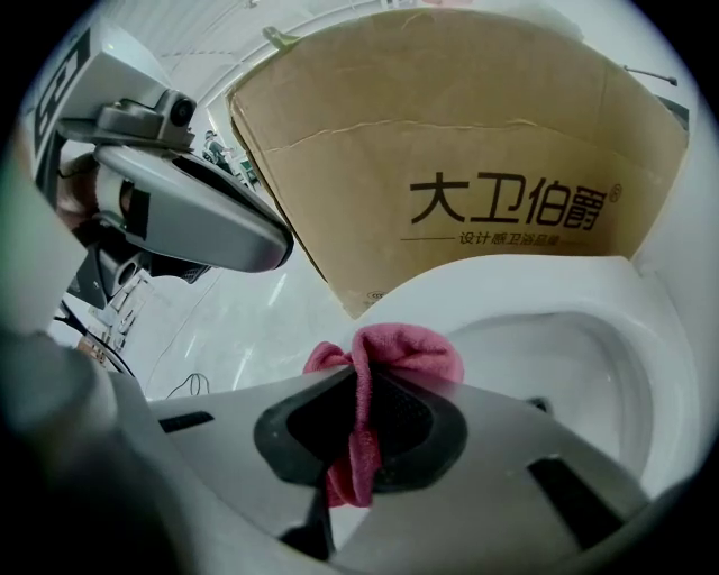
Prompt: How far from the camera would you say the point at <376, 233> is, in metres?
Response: I'd estimate 0.286 m.

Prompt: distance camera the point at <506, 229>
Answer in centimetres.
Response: 21.8 cm from the camera.

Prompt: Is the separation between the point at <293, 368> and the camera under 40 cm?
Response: No.

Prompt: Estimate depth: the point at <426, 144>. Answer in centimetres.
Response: Estimated at 16.4 cm.

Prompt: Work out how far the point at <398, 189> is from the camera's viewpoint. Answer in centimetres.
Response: 21.9 cm.

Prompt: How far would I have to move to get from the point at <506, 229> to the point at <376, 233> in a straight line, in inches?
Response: The distance is about 8.5 in.

